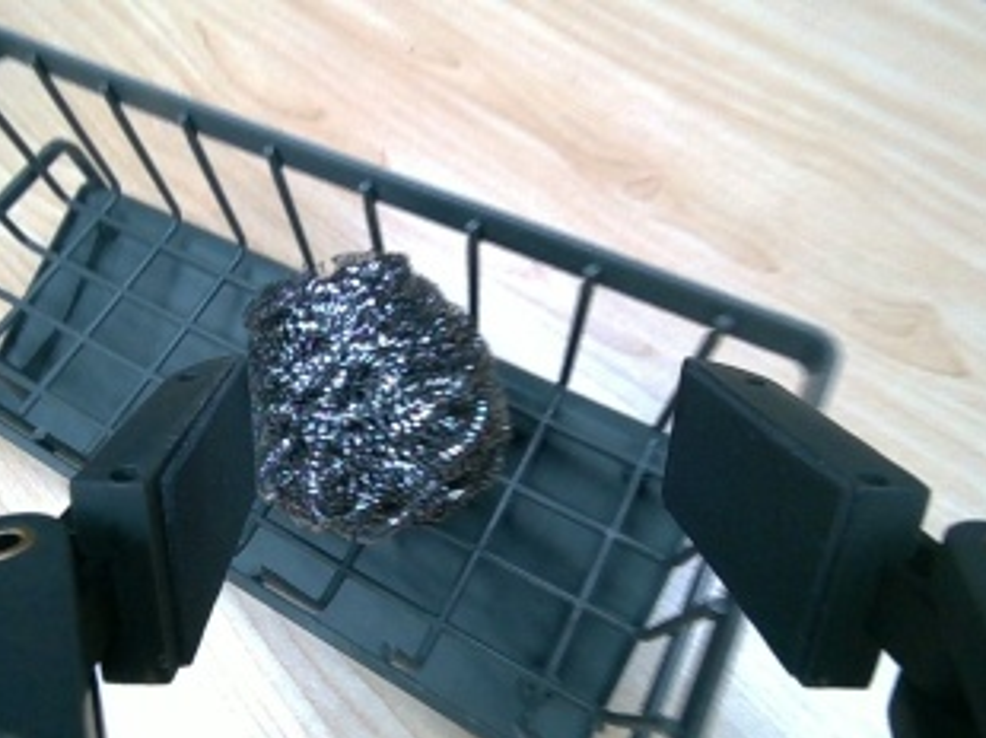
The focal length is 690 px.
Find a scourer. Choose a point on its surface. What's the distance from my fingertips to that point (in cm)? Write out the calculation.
Where the fingertips would meet: at (460, 421), depth ≈ 11.2 cm
Scourer: at (376, 389), depth ≈ 13.1 cm
Ahead = object depth − fingertip depth = 13.1 − 11.2 = 1.9 cm
Right of the fingertips ≈ -1.4 cm
Down from the fingertips ≈ -0.5 cm
Distance = √(ahead² + right² + down²) = √(1.9² + (-1.4)² + (-0.5)²) = 2.4 cm
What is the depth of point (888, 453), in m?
0.216
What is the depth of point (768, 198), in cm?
26.2
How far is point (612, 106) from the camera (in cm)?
28.9
